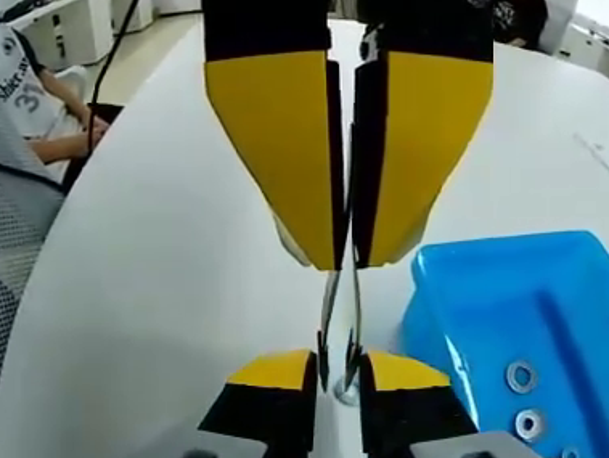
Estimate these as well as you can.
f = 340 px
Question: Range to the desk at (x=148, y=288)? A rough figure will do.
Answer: 18 cm

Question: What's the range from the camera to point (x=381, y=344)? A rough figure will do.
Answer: 16 cm

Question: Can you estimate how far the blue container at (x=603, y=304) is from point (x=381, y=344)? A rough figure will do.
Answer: 13 cm

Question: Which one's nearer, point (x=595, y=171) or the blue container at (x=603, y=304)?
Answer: The blue container at (x=603, y=304)

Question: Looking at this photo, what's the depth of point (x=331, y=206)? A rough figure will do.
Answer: 7 cm

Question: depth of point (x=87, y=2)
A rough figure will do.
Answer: 212 cm

